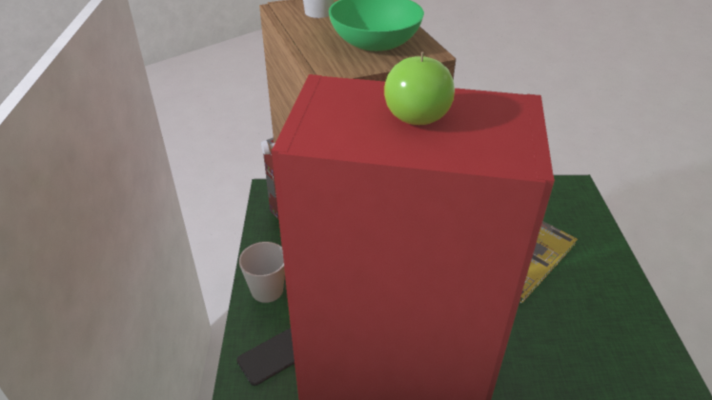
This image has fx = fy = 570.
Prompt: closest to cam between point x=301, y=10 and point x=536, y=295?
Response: Point x=301, y=10

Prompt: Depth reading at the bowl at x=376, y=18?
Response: Approx. 34.2 inches

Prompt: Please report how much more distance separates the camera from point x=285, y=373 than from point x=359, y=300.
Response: Approx. 12.3 inches

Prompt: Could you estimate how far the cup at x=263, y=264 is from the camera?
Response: Approx. 46.1 inches

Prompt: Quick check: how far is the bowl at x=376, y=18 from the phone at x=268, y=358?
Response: Approx. 24.3 inches

